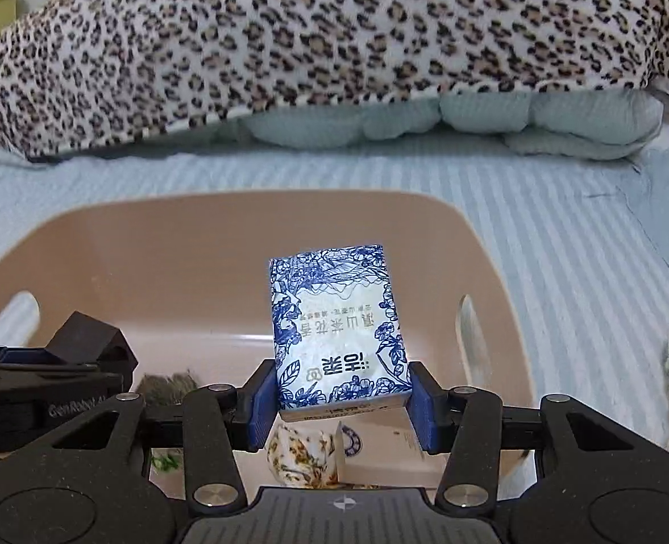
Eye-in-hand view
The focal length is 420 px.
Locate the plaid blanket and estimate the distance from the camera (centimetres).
I can't tell, because I don't see any plaid blanket.
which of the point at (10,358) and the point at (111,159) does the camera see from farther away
I'd go with the point at (111,159).
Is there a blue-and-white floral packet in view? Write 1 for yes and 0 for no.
1
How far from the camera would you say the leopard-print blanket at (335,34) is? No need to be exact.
Its depth is about 49 cm.
